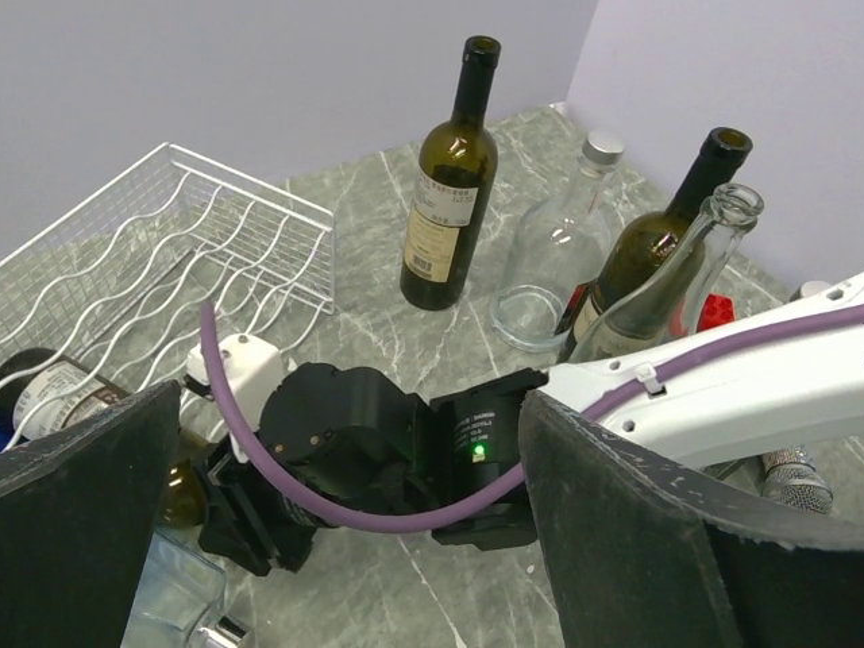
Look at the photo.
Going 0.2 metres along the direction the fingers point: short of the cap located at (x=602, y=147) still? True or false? true
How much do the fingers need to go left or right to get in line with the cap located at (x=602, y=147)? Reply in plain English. Probably 0.191 metres to the right.
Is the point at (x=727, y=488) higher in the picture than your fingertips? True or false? False.
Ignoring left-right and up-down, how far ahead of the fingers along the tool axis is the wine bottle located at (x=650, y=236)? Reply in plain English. 0.272 metres along the approach axis.
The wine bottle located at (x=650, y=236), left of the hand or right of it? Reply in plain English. Right, judging by the image.
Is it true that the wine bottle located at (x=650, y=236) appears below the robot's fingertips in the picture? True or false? False.
